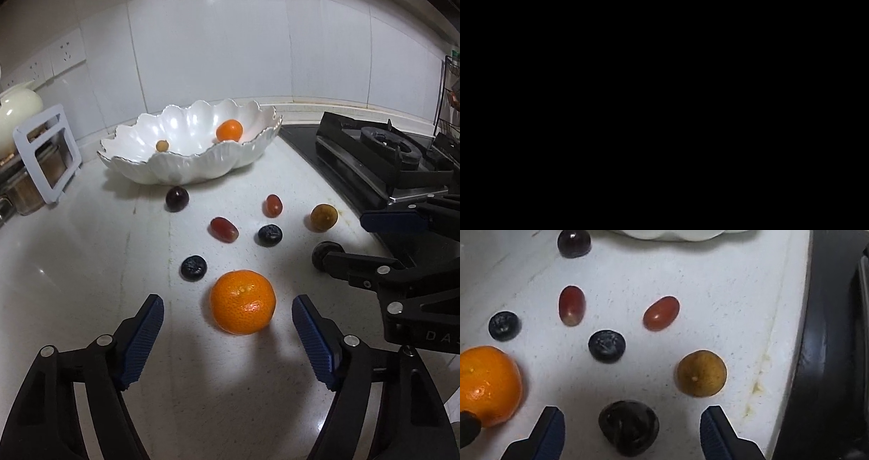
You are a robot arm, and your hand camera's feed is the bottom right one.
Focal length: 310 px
the dark plum at (629,427) breadth	2.6 centimeters
estimated 3D distance, the large orange at (484,386) to the dark plum at (629,427)	7.6 centimeters
the dark plum at (629,427) camera depth	14.1 centimeters
the large orange at (484,386) depth (from camera)	14.4 centimeters
